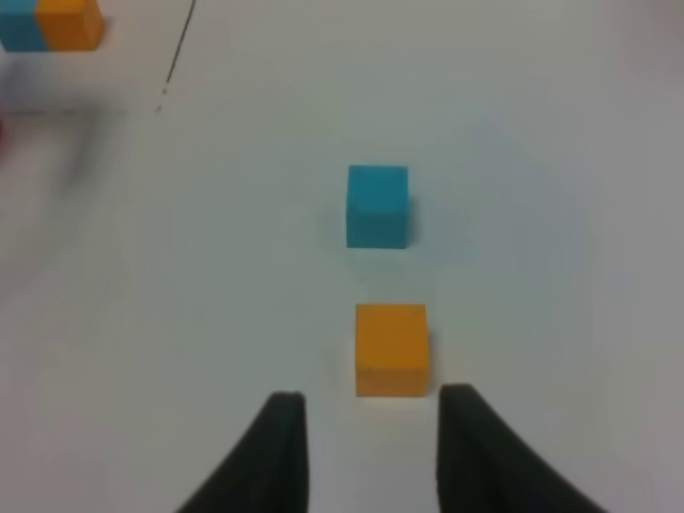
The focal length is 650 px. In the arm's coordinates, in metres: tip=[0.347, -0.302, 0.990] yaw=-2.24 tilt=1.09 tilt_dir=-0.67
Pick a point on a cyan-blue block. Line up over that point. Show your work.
Cyan-blue block: pixel (378, 187)
Going straight down, the gripper lands: below the picture
Gap right in the picture ≈ 0.029 m
Gap up in the picture ≈ 0.247 m
Picture right, in the arm's axes = (cos(yaw), sin(yaw)) = (cos(-2.24), sin(-2.24)) = (-0.620, -0.784)
Picture up, in the arm's axes = (-sin(yaw), cos(yaw)) = (0.784, -0.620)
Move = gap right × picture right + gap up × picture up = 0.029 × (-0.620, -0.784) + 0.247 × (0.784, -0.620) = (0.176, -0.176) m
Goal = tip + move = (0.347, -0.302) + (0.176, -0.176) = (0.523, -0.478) m
Length of the move = √(0.176² + (-0.176)²) = 0.249 m
Lined up already (within 0.02 m)? 0.249 ≥ 0.02, so no
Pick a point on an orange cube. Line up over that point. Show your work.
Orange cube: pixel (392, 339)
Going straight down, the gripper lands: below the picture
Gap right in the picture ≈ 0.032 m
Gap up in the picture ≈ 0.137 m
Picture right, in the arm's axes = (cos(yaw), sin(yaw)) = (cos(-2.24), sin(-2.24)) = (-0.620, -0.784)
Picture up, in the arm's axes = (-sin(yaw), cos(yaw)) = (0.784, -0.620)
Move = gap right × picture right + gap up × picture up = 0.032 × (-0.620, -0.784) + 0.137 × (0.784, -0.620) = (0.088, -0.110) m
Goal = tip + move = (0.347, -0.302) + (0.088, -0.110) = (0.435, -0.412) m
Length of the move = √(0.088² + (-0.110)²) = 0.141 m
Lined up already (within 0.02 m)? 0.141 ≥ 0.02, so no
